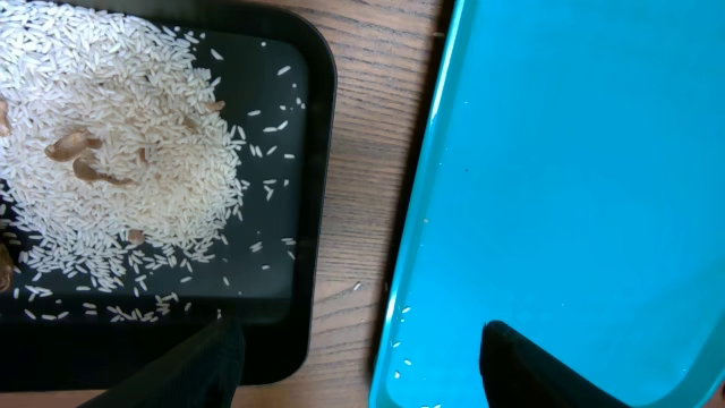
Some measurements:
- What's the camera depth reading for the spot at pixel <615, 381>? Measure in m. Return JSON.
- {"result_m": 0.309}
- Find the distance between the spot at pixel <151, 103> and the camera. Measure in m. Return JSON.
- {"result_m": 0.171}
- How far back from the lens is the spot at pixel <66, 83>? Measure in m. Return JSON.
- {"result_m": 0.164}
- The spot at pixel <68, 119> — depth? Measure in m. Return JSON.
- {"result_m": 0.168}
- What's the camera depth reading for the spot at pixel <694, 94>? Measure in m. Return JSON.
- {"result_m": 0.221}
- The spot at pixel <255, 325> is how far from the camera? Measure in m. Return JSON.
- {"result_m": 0.230}
- The spot at pixel <351, 298> — depth? Measure in m. Return JSON.
- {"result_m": 0.239}
- In the actual world, the spot at pixel <66, 83> is how far from the spot at pixel <68, 119>? Measure in m. Return JSON.
- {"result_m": 0.016}
